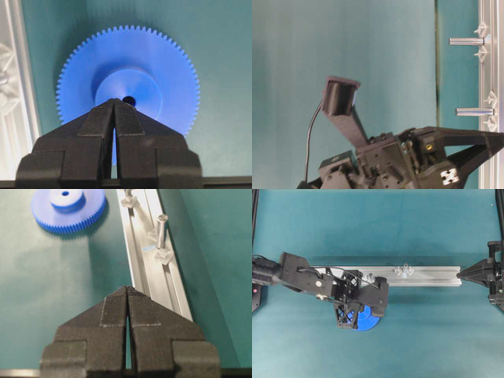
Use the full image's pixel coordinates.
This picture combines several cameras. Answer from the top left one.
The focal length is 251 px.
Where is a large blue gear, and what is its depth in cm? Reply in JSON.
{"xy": [157, 59], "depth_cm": 22.0}
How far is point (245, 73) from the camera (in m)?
0.234
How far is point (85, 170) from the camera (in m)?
0.087
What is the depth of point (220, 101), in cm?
23.9
